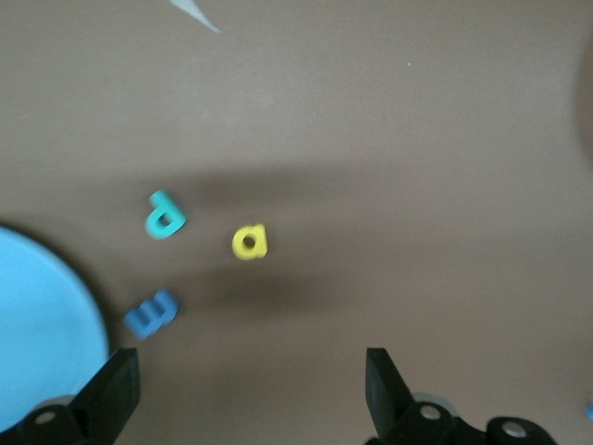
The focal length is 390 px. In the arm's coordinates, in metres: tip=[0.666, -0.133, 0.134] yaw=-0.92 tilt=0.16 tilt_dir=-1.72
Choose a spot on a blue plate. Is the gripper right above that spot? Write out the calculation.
Blue plate: pixel (32, 342)
Spot straight below the gripper: (243, 255)
Gap right in the picture: about -0.162 m
Gap up in the picture: about -0.060 m
Picture right, in the arm's axes = (cos(yaw), sin(yaw)) = (cos(-0.92), sin(-0.92)) = (0.606, -0.796)
Picture up, in the arm's axes = (-sin(yaw), cos(yaw)) = (0.796, 0.606)
Move = gap right * picture right + gap up * picture up = -0.162 * (0.606, -0.796) + (-0.060) * (0.796, 0.606) = (-0.146, 0.093) m
New position = tip + move = (0.666, -0.133) + (-0.146, 0.093) = (0.520, -0.040) m
Length of the move = sqrt((-0.146)^2 + 0.093^2) = 0.173 m
Lined up (within 0.02 m)? 0.173 >= 0.02, so no
